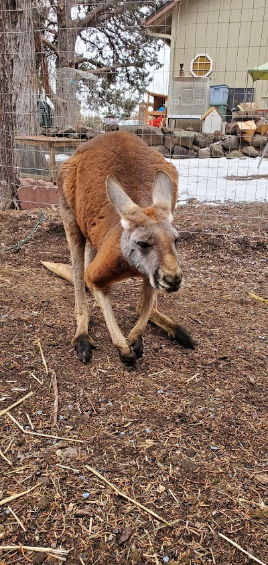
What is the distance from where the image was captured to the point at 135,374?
273cm

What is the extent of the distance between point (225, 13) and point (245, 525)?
18.2 m

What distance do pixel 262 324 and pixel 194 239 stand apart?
7.36 ft

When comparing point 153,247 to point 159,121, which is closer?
point 153,247

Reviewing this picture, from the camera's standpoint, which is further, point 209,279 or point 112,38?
point 112,38

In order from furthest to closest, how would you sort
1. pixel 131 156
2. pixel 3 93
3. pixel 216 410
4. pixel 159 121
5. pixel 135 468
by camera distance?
pixel 159 121
pixel 3 93
pixel 131 156
pixel 216 410
pixel 135 468

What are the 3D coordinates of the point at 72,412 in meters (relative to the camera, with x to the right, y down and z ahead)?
(-0.34, 0.71, 2.36)

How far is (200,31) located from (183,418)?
56.3ft

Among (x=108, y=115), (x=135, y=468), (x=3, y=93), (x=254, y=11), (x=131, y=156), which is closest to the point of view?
(x=135, y=468)

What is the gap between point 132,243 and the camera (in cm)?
246

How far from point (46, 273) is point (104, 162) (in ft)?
5.97

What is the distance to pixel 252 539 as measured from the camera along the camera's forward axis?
1678mm

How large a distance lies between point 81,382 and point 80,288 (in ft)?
3.21

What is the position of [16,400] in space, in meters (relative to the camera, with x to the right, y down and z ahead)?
(-0.66, 0.67, 2.44)

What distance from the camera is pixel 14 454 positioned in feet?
6.77

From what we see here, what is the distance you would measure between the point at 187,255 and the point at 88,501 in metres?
3.77

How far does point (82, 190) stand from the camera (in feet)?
10.2

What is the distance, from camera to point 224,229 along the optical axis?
18.8 feet

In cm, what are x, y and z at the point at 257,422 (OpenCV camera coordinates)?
(67, 76, 232)

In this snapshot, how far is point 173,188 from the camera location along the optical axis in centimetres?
282

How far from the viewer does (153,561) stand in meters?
1.59

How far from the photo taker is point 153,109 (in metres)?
15.2

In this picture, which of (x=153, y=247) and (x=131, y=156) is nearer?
(x=153, y=247)
